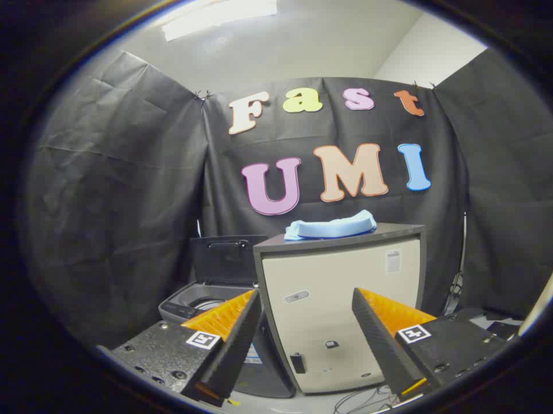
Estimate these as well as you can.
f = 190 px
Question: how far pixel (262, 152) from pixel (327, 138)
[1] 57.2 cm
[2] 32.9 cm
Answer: 2

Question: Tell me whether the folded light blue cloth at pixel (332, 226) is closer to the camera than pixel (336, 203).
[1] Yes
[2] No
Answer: 1

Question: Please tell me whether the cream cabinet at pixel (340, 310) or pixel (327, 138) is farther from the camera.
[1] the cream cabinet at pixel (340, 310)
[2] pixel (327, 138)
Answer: 2

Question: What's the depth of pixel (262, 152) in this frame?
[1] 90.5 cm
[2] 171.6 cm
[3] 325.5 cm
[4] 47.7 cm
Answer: 1

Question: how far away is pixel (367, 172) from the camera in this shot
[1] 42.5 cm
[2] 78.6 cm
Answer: 2

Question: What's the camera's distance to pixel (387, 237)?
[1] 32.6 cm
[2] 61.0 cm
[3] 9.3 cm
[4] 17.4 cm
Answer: 1

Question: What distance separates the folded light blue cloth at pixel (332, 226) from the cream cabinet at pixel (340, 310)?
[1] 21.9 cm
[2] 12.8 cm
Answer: 1

